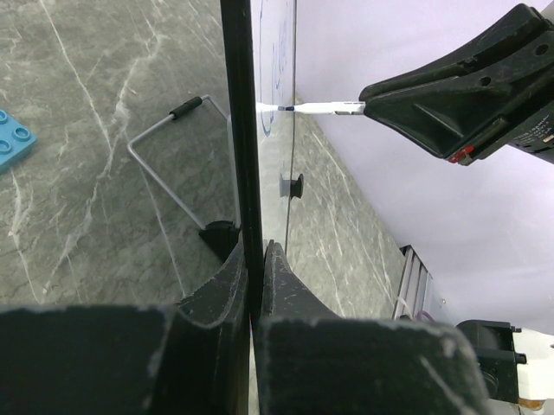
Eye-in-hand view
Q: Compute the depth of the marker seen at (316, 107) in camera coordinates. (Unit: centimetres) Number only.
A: 25.4
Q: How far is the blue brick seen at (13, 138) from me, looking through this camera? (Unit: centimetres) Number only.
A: 22.2
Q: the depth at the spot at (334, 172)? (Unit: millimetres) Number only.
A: 593
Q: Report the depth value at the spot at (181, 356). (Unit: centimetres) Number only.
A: 4.0
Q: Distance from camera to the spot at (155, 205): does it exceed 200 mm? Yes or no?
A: Yes
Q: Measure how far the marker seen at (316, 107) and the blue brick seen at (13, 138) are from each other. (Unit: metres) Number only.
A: 0.209
